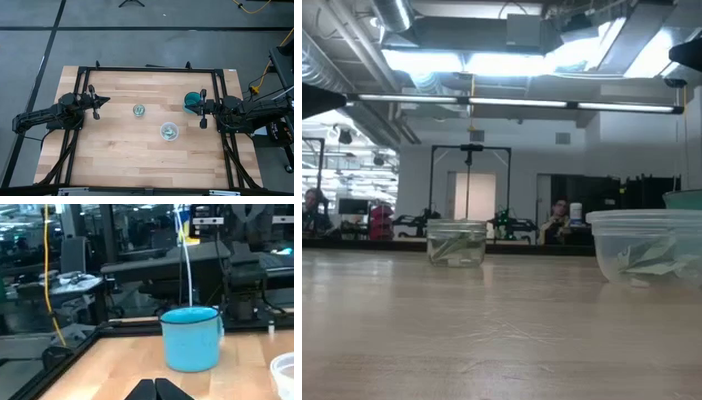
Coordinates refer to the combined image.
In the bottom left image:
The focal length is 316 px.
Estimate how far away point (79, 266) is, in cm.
305.0
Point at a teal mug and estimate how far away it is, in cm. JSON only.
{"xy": [191, 339], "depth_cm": 53.6}
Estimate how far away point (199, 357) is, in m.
0.550
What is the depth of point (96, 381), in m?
0.585
